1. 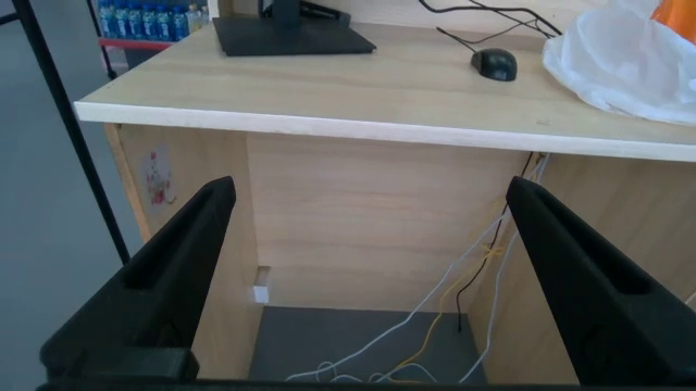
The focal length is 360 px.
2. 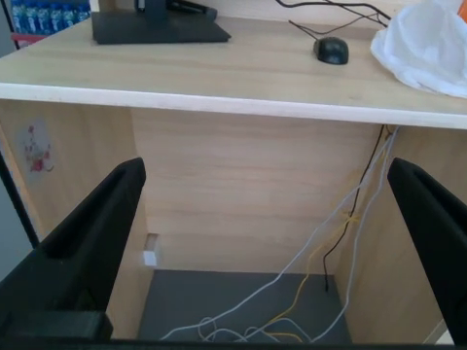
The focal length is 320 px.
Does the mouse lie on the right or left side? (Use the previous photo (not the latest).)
right

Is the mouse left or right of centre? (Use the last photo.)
right

